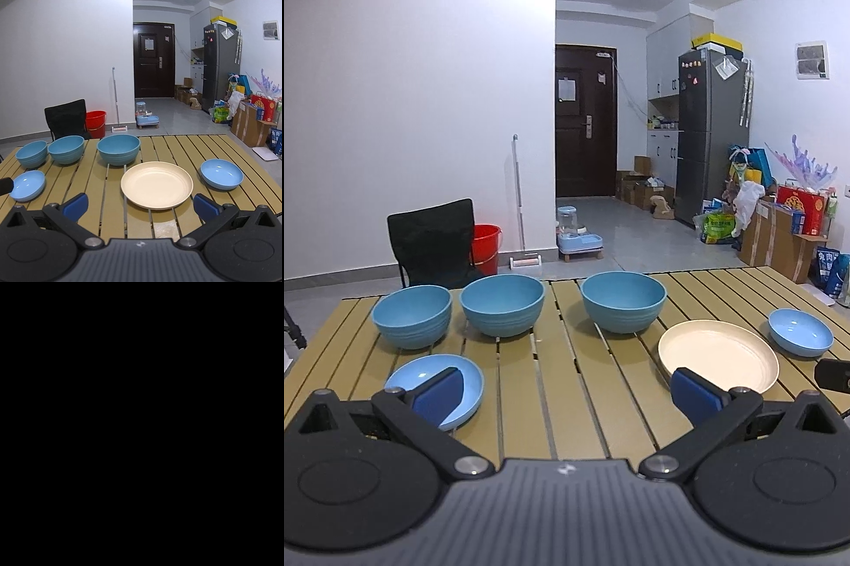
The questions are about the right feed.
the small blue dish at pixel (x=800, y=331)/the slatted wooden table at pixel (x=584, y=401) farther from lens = The small blue dish.
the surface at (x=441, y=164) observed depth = 5.9 feet.
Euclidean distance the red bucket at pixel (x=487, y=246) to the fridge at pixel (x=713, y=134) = 7.2 feet.
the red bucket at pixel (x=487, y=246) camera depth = 5.9 feet.
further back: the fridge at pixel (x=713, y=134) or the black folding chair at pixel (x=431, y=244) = The fridge.
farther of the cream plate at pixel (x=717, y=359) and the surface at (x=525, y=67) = The surface at (x=525, y=67).
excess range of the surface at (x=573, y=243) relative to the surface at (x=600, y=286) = 5.1 feet.
